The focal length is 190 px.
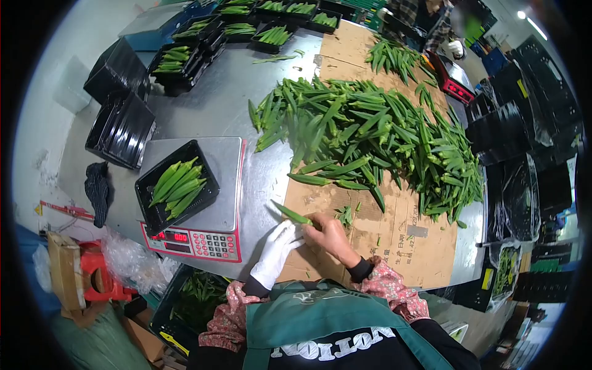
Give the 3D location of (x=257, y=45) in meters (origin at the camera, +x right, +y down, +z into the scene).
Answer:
(-0.175, -0.558, 0.588)

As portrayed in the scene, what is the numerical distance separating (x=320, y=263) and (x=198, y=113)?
60.0 centimetres

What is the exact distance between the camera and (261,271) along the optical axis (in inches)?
13.95

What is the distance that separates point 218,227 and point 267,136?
0.28 metres

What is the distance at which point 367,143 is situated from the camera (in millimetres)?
509

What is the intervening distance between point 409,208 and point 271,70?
26.39 inches

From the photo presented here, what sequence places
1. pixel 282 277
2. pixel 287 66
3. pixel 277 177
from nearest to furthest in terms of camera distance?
pixel 282 277 < pixel 277 177 < pixel 287 66

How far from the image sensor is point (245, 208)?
0.49 meters

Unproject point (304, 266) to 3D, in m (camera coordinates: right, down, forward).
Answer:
(0.008, 0.216, 0.473)

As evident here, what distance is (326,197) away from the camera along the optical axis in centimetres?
51.9

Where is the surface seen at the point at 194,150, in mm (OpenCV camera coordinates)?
(-243, -79, 379)

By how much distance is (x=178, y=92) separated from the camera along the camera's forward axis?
1.763ft

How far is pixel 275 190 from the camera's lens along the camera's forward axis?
0.51 m

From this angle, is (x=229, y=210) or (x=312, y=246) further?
(x=312, y=246)

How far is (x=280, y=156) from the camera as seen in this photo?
530mm

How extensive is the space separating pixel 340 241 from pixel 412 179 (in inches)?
15.12

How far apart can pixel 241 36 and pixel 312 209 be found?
2.396ft

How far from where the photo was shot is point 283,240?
1.269ft

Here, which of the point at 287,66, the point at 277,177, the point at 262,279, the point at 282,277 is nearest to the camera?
the point at 262,279

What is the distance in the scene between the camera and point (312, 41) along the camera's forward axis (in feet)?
2.09

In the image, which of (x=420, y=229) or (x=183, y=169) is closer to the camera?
(x=183, y=169)

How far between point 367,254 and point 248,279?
0.33 m
